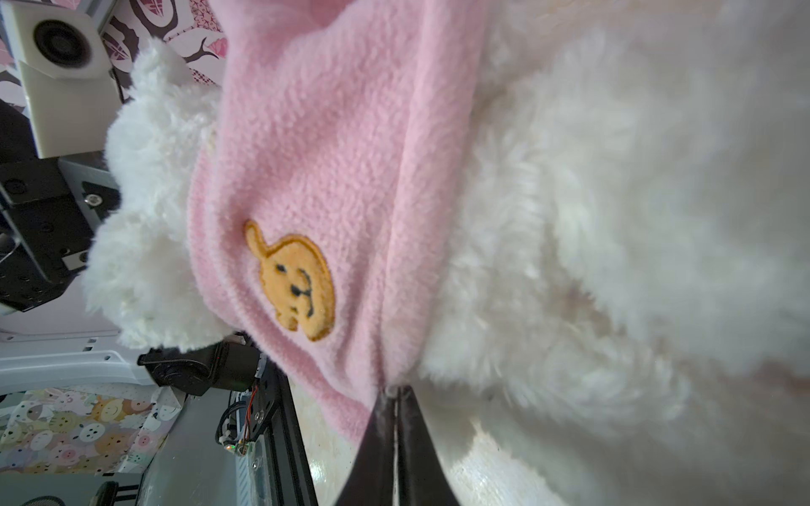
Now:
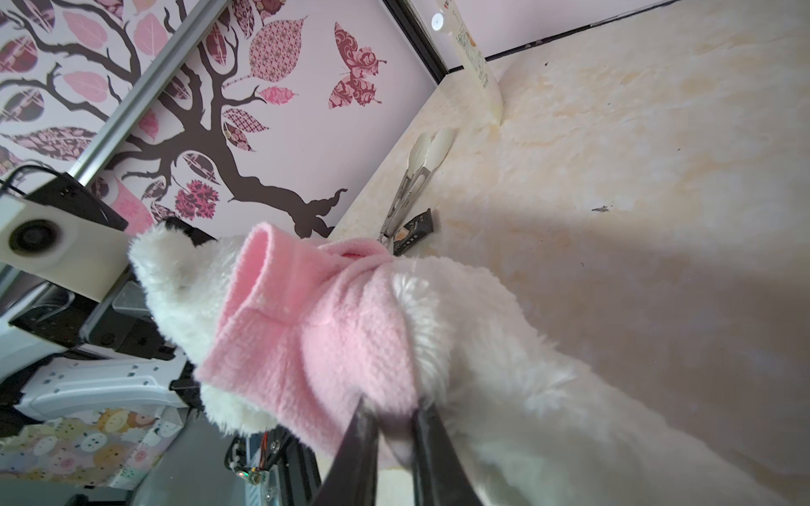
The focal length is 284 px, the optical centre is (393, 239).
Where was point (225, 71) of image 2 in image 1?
[164, 23]
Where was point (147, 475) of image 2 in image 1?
[154, 458]
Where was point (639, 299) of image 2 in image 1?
hidden
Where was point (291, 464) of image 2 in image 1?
[276, 432]
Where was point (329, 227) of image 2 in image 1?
hidden
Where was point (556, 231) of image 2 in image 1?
hidden
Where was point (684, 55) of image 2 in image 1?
out of view
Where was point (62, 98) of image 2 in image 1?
out of view
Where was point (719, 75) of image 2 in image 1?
out of view
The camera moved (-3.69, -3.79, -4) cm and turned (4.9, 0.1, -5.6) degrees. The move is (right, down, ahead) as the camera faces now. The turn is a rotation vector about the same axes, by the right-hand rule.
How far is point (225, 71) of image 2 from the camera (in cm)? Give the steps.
In image 1: (164, 23)
Lens distortion: small, but non-square pixels can throw off triangulation
Estimated depth ≈ 59.8 cm
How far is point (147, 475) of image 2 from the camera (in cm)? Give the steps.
In image 1: (154, 458)
Lens distortion: small, but non-square pixels can throw off triangulation
Estimated depth ≈ 68.2 cm
